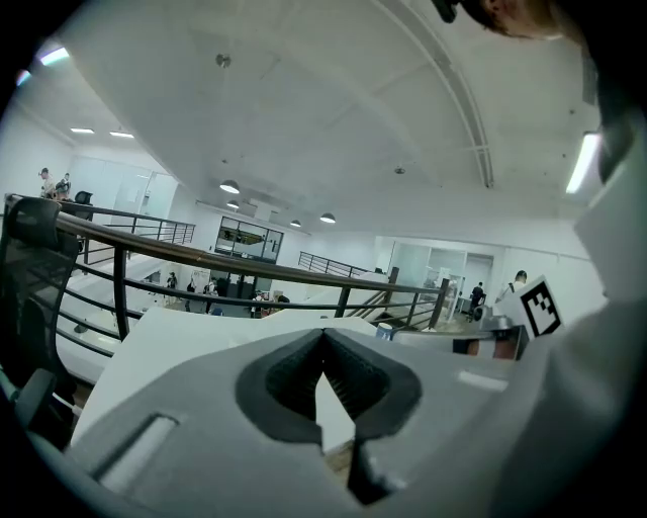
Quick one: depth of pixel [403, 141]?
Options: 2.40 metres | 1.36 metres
2.40 metres
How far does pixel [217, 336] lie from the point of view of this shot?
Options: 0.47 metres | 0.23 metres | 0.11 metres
0.47 metres
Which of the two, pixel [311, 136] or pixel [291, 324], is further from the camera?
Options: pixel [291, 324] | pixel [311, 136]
pixel [311, 136]
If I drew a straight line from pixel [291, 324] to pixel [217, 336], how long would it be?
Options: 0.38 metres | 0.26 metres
0.38 metres
